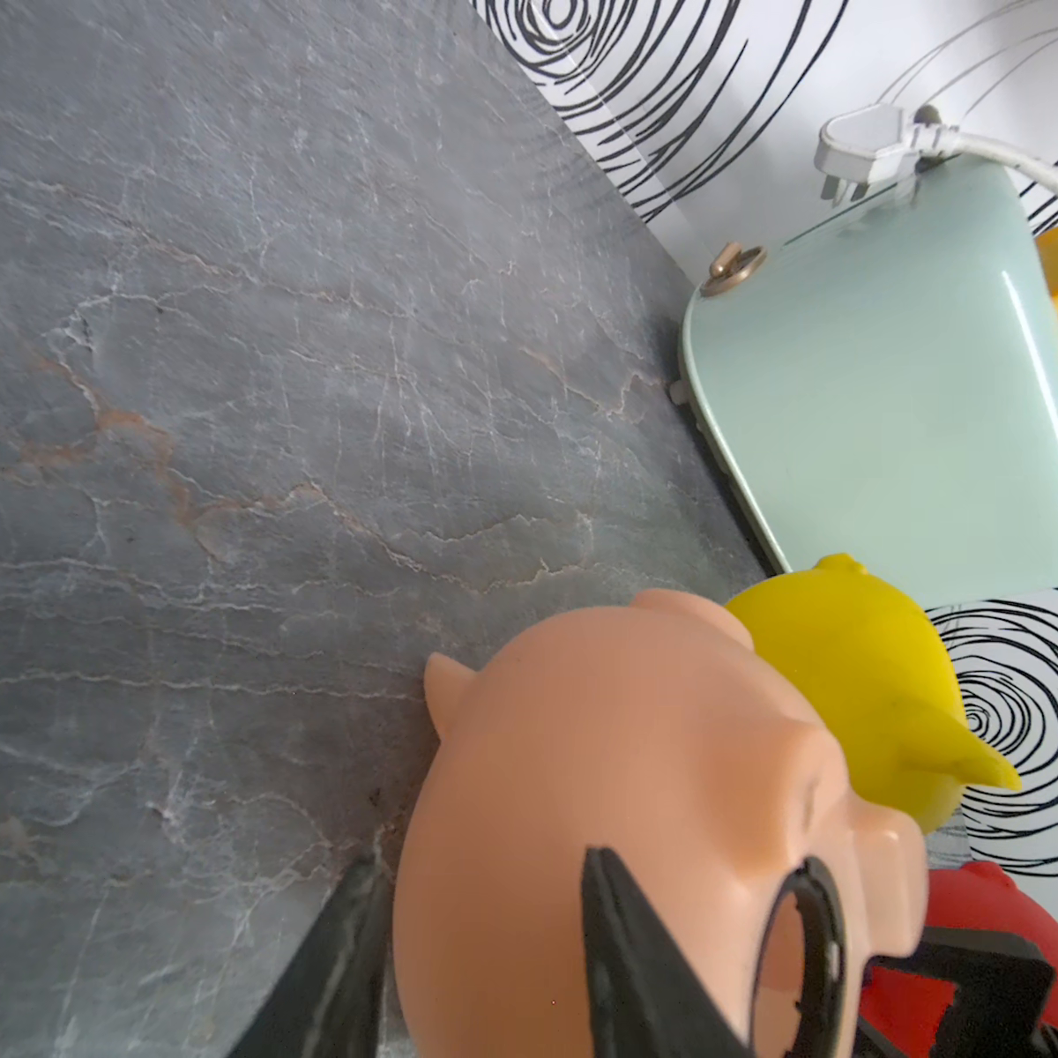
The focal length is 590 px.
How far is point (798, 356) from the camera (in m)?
0.305
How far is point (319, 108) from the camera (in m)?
0.210
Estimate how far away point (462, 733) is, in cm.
13.5
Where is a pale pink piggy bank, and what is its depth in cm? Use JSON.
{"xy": [625, 733], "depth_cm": 11.2}
